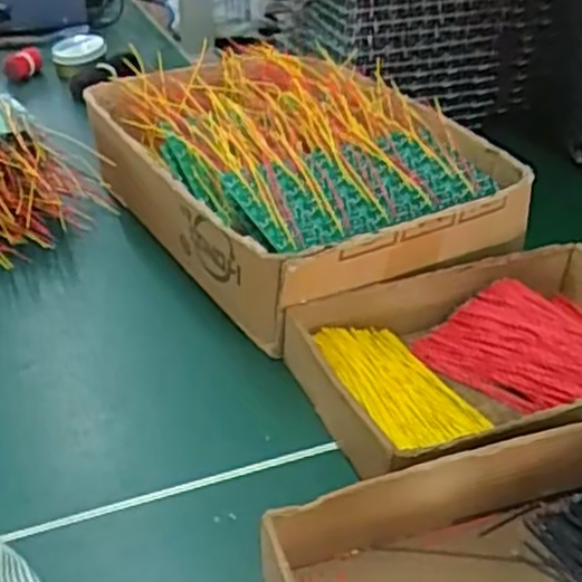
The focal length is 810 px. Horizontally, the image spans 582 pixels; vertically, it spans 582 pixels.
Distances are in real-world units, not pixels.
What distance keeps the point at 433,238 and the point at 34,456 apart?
287mm

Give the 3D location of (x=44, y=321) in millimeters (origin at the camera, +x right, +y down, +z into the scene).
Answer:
(-186, 23, 606)

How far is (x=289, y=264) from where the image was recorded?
0.486 metres

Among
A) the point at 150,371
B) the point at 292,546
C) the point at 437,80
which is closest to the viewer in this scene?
the point at 292,546

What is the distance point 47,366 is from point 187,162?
20.4 centimetres

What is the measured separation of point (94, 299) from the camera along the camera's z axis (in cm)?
62.6

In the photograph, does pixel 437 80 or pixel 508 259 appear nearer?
pixel 508 259

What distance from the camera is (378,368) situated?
500 millimetres

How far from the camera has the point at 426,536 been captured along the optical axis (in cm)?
41.2

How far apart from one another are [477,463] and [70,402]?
0.258 metres

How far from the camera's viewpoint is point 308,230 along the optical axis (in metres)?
0.533

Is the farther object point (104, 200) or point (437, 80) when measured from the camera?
point (437, 80)

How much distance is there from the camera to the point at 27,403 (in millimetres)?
518

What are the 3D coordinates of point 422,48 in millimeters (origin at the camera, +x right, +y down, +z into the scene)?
(133, -244, 819)

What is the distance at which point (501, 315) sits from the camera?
53.9cm

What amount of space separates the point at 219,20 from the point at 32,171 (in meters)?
0.588

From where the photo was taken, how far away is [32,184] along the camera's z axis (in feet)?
2.192

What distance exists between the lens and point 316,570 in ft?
1.292

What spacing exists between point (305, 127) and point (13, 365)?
0.287 meters

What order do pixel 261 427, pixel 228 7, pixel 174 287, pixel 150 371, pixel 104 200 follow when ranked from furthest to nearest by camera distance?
pixel 228 7
pixel 104 200
pixel 174 287
pixel 150 371
pixel 261 427

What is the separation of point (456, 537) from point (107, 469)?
199 millimetres

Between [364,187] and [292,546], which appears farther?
[364,187]

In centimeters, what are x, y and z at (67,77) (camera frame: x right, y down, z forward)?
(-29.6, -28.3, 106.4)
